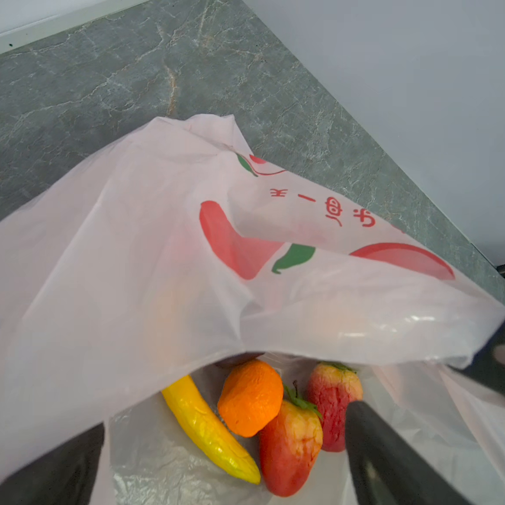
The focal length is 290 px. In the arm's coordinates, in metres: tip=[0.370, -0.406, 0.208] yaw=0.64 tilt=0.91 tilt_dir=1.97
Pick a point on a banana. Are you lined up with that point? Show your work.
Banana: at (208, 429)
Spot straight below the gripper: (150, 405)
Offset right in the image ≈ 0.046 m
Offset up in the image ≈ -0.017 m
Image right, in the arm's axes = (cos(yaw), sin(yaw)) = (cos(0.64), sin(0.64)) = (0.802, 0.597)
Image up, in the arm's axes = (-sin(yaw), cos(yaw)) = (-0.597, 0.802)
Move = offset right × image right + offset up × image up = 0.046 × (0.802, 0.597) + (-0.017) × (-0.597, 0.802) = (0.047, 0.014) m
New position = tip + move = (0.370, -0.406) + (0.047, 0.014) = (0.417, -0.392) m
Distance to move = √(0.047² + 0.014²) = 0.049 m
Lined up (within 0.02 m)? 0.049 ≥ 0.02, so no
